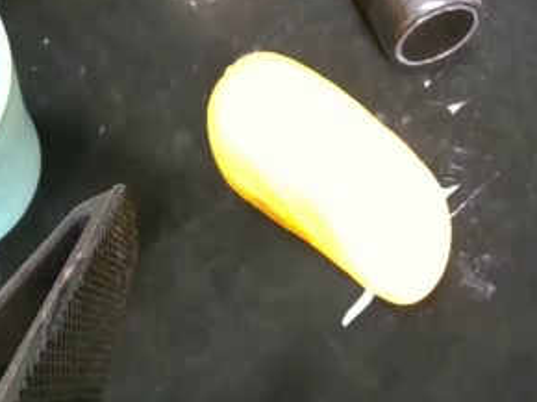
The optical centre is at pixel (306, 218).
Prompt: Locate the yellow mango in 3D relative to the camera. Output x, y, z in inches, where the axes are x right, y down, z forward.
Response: [0.1, -0.9, 8.9]

